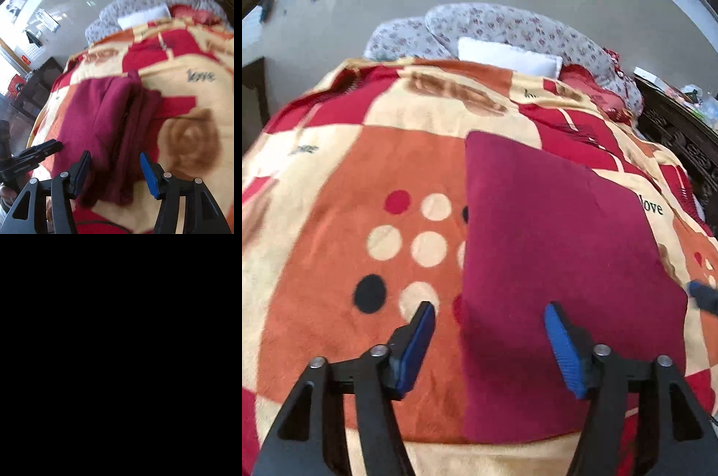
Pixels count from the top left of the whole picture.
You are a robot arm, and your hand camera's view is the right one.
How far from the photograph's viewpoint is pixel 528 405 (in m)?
0.097

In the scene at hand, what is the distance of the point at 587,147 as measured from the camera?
0.313m

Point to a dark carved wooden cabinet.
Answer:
(693, 153)

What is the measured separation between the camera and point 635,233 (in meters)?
0.165

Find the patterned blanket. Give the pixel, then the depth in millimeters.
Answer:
(346, 205), 196 millimeters

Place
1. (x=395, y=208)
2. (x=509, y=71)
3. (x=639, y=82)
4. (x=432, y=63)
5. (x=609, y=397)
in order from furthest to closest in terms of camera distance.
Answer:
(x=639, y=82), (x=509, y=71), (x=432, y=63), (x=395, y=208), (x=609, y=397)

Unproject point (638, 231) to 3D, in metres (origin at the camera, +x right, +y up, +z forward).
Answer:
(0.142, 0.007, 0.166)

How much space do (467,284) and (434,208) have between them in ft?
0.363

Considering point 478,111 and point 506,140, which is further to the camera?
point 478,111

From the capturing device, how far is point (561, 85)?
1.596ft

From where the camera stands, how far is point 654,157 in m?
0.523

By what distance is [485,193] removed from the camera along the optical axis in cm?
16.8

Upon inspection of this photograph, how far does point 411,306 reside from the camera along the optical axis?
0.164m

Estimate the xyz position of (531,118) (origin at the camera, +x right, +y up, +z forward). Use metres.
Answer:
(0.095, 0.228, 0.376)

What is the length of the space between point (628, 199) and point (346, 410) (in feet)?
1.016

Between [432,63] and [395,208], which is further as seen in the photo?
[432,63]

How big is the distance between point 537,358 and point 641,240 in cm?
13.9

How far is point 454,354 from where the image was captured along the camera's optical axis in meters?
0.149

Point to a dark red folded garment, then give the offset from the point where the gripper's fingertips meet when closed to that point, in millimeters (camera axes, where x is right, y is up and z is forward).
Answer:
[558, 263], offset (45, 23, 11)

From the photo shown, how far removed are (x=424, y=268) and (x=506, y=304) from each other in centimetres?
8.9
